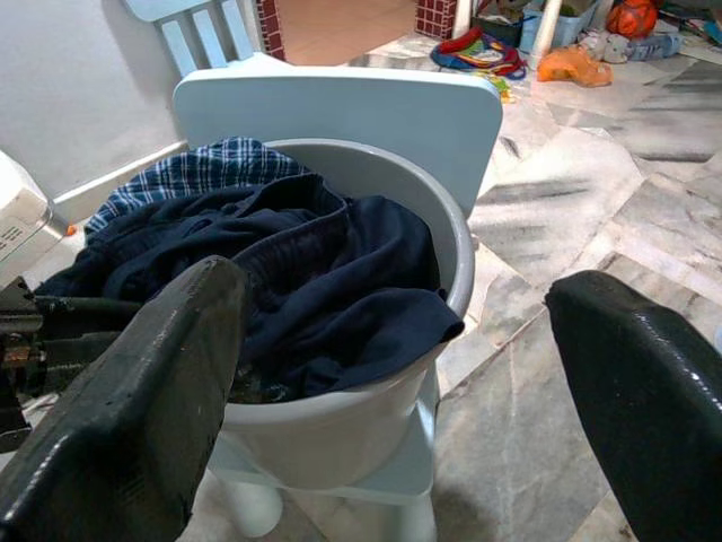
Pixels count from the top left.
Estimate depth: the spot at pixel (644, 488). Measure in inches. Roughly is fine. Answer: It's roughly 3 in from the lens.
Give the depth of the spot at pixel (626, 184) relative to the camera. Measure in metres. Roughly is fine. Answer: That's 1.30 m.
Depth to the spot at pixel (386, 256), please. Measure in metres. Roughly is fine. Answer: Its depth is about 0.41 m.
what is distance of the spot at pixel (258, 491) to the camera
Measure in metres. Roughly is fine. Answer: I'd estimate 0.72 m.
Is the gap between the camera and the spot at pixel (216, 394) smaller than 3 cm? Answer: No
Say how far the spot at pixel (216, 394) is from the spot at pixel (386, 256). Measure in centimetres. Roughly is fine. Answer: Close to 34 cm.
